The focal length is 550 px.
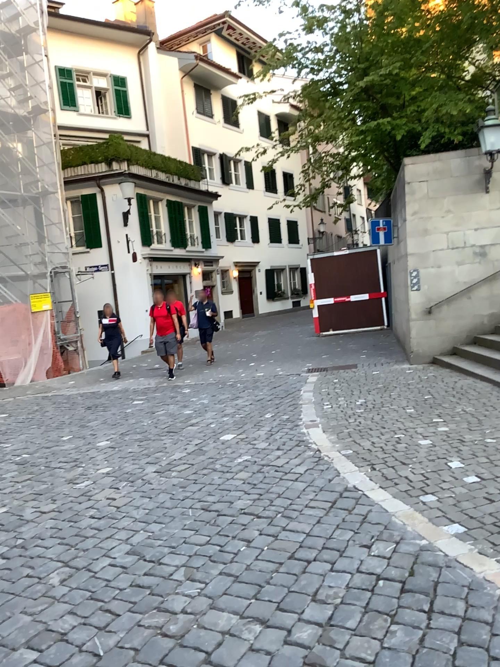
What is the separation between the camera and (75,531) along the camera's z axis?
3.52m

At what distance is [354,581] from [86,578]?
4.55 ft

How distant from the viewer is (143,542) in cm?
329

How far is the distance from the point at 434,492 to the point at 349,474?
2.35 feet

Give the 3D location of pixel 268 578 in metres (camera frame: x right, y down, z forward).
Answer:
(0.10, 1.25, 2.75)

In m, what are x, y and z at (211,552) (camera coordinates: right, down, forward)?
(-0.21, 1.26, 3.08)

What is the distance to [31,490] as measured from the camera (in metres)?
4.40

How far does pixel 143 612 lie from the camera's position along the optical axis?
2549 millimetres

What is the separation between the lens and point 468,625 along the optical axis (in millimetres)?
2256

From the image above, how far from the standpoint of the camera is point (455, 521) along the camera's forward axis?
320cm

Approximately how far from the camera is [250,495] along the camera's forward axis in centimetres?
394

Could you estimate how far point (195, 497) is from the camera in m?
3.96

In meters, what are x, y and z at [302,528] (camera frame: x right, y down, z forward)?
(0.32, 1.21, 3.30)

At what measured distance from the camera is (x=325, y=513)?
138 inches
